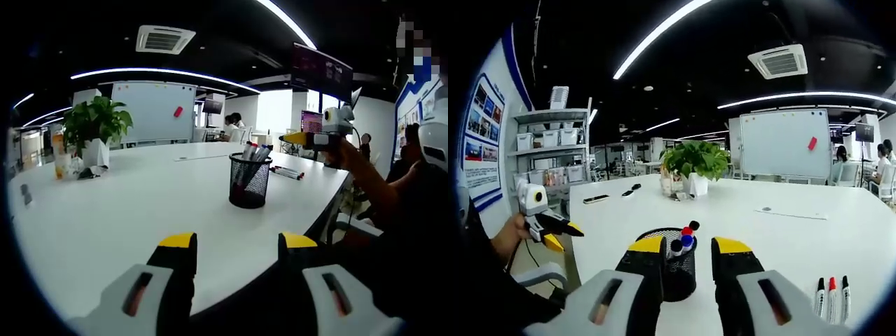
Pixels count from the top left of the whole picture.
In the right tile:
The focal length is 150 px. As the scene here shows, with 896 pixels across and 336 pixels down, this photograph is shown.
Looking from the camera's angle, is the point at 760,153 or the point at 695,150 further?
the point at 760,153

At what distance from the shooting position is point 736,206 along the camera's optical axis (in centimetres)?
56.2

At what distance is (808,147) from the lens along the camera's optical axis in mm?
820

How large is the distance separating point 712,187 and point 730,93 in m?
3.394

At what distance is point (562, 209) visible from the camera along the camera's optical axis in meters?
2.031

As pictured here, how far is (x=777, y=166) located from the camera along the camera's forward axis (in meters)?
1.081

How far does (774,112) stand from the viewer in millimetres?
1034

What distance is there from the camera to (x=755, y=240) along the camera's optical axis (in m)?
0.297

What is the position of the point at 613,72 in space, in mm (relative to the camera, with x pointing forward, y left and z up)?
(2422, 1241, 1967)

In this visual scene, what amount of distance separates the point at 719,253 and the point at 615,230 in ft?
1.402

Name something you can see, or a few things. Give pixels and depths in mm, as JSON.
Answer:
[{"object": "tabletop", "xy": [784, 231], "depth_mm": 294}, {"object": "pen holder", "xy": [674, 272], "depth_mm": 156}]

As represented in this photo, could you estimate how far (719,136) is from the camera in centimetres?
549.3

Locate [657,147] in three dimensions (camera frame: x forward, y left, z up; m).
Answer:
(5.823, 0.586, 0.806)

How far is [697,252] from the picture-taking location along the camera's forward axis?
0.296 meters

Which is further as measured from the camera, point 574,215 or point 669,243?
point 574,215

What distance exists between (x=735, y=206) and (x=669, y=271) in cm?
49.0

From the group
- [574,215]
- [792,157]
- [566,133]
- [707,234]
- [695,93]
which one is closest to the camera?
[707,234]

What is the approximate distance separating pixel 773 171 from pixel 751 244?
1.117 m
